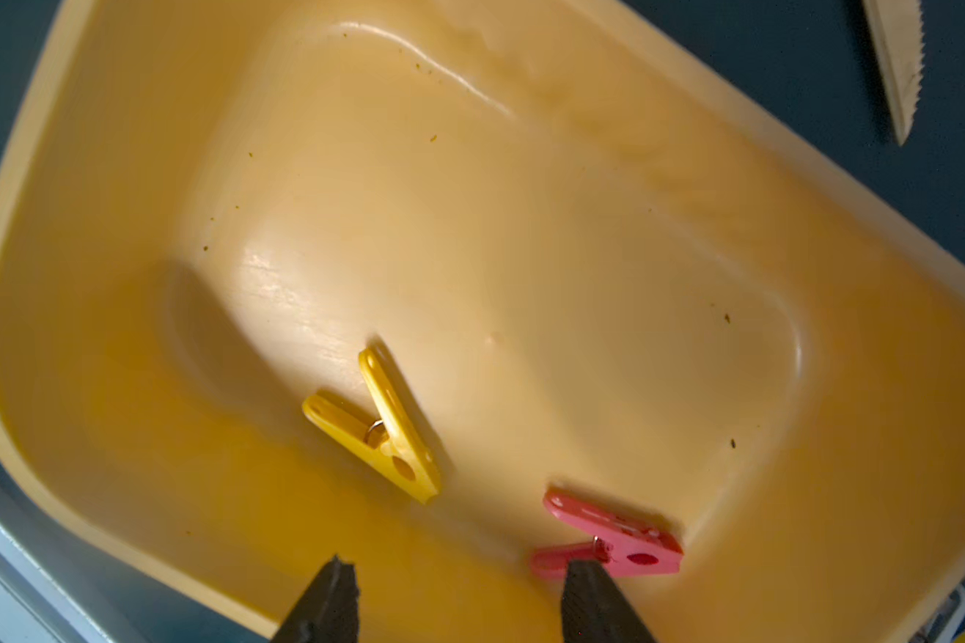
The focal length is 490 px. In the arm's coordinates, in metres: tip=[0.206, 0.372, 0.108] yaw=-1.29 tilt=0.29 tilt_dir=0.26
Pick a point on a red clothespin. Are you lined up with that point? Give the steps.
Red clothespin: at (613, 543)
Going straight down, the gripper lands at: (453, 415)
Error right in the picture ≈ 0.062 m
Error up in the picture ≈ -0.046 m
Picture right, in the arm's axes = (cos(yaw), sin(yaw)) = (cos(-1.29), sin(-1.29)) = (0.277, -0.961)
Picture up, in the arm's axes = (-sin(yaw), cos(yaw)) = (0.961, 0.277)
Move = error right * picture right + error up * picture up = 0.062 * (0.277, -0.961) + (-0.046) * (0.961, 0.277) = (-0.027, -0.072) m
Target = tip + move = (0.206, 0.372) + (-0.027, -0.072) = (0.179, 0.300) m
Distance to move = sqrt((-0.027)^2 + (-0.072)^2) = 0.077 m
Lined up (within 0.02 m)? 0.077 >= 0.02, so no
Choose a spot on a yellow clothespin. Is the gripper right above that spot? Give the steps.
Yellow clothespin: at (386, 427)
Going straight down, the gripper lands at: (453, 415)
Error right in the picture ≈ -0.024 m
Error up in the picture ≈ -0.001 m
Picture right, in the arm's axes = (cos(yaw), sin(yaw)) = (cos(-1.29), sin(-1.29)) = (0.277, -0.961)
Picture up, in the arm's axes = (-sin(yaw), cos(yaw)) = (0.961, 0.277)
Move = error right * picture right + error up * picture up = -0.024 * (0.277, -0.961) + (-0.001) * (0.961, 0.277) = (-0.008, 0.023) m
Target = tip + move = (0.206, 0.372) + (-0.008, 0.023) = (0.198, 0.395) m
Distance to move = sqrt((-0.008)^2 + 0.023^2) = 0.024 m
Lined up (within 0.02 m)? 0.024 >= 0.02, so no
